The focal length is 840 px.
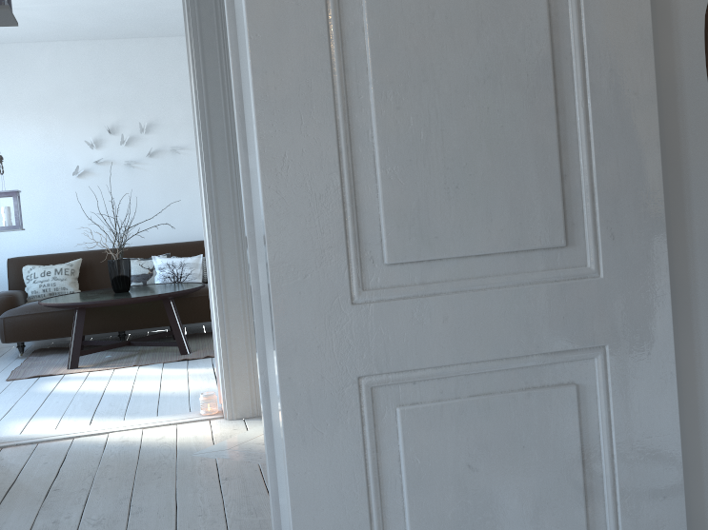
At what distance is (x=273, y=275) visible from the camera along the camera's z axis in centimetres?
127

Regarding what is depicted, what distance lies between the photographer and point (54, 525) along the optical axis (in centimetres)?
302

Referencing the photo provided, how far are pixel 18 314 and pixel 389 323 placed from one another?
6.39m

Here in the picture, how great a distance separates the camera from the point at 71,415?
4.78 meters

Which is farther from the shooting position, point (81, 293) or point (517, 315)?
point (81, 293)

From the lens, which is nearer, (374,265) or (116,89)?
(374,265)

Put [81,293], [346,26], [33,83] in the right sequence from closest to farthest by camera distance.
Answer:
1. [346,26]
2. [81,293]
3. [33,83]

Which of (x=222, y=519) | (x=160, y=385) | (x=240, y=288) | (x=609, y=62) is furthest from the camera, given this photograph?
(x=160, y=385)

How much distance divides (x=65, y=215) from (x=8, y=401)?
299cm

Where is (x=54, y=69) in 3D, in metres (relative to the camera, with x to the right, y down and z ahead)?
(-2.80, -1.83, 7.88)

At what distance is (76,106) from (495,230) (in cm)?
732

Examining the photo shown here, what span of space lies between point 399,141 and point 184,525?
6.68ft

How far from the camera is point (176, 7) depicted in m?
6.98

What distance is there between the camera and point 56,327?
23.1 feet

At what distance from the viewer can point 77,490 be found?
3.39 metres

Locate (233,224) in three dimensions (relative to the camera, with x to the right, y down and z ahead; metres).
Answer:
(-0.61, -0.21, 4.29)

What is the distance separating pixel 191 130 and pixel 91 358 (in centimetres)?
253

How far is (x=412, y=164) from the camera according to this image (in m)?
1.31

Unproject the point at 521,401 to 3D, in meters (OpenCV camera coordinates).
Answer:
(0.27, 0.22, 1.36)

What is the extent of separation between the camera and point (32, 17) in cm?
694

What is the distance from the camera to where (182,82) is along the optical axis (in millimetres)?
8116

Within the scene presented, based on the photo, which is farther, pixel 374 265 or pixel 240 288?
pixel 240 288

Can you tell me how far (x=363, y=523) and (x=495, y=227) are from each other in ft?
1.66
